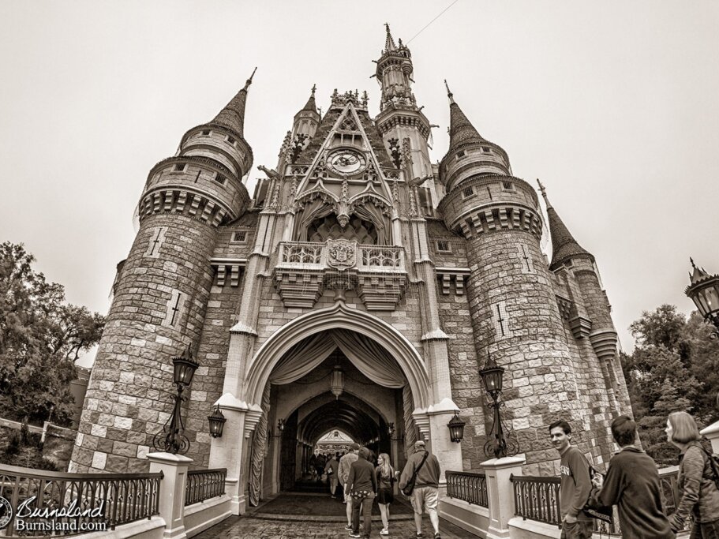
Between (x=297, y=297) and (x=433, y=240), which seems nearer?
(x=297, y=297)

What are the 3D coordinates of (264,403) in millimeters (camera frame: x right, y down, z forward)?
(-2932, 4131, 12026)

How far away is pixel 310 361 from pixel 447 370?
4478mm

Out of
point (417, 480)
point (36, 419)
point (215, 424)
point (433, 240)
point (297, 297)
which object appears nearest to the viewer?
point (417, 480)

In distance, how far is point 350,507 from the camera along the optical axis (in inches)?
306

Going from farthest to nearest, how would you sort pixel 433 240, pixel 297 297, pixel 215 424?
pixel 433 240 > pixel 297 297 > pixel 215 424

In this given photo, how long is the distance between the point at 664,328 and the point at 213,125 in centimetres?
3527

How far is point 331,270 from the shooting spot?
41.7ft

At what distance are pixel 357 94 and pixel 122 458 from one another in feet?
66.6

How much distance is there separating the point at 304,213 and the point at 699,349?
3001 cm

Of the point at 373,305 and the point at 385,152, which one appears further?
the point at 385,152

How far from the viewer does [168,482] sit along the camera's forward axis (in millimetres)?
6633

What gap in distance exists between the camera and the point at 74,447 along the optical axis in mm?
11101

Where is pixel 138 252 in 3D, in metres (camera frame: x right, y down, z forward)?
(-7.69, -0.58, 13.73)

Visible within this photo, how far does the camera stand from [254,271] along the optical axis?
1292cm

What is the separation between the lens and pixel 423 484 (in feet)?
22.4

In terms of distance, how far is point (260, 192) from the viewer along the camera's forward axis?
64.7 feet

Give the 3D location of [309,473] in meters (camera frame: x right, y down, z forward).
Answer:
(-3.54, 14.65, 27.89)

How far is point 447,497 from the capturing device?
32.6 feet

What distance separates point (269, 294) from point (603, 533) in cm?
1023

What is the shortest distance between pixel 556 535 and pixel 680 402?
837 inches

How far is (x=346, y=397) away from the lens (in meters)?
16.3

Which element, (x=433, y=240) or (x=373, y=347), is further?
(x=433, y=240)
